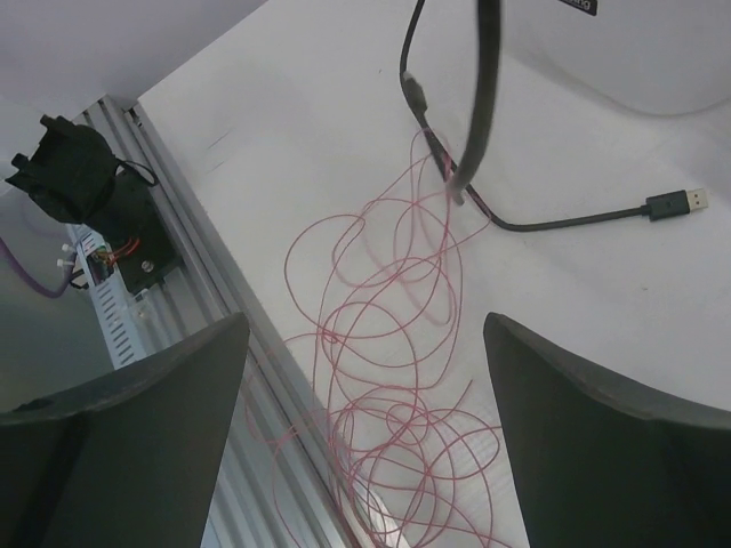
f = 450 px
Measured from the camera, the surface at column 701, row 19 is 11.8 inches away.
Ranking the surface at column 23, row 401 and the surface at column 484, row 501 by depth, the farther comes out as the surface at column 23, row 401.
The surface at column 112, row 96 lies at roughly 28.2 inches from the camera.
The surface at column 451, row 35 lies at roughly 21.0 inches from the camera.
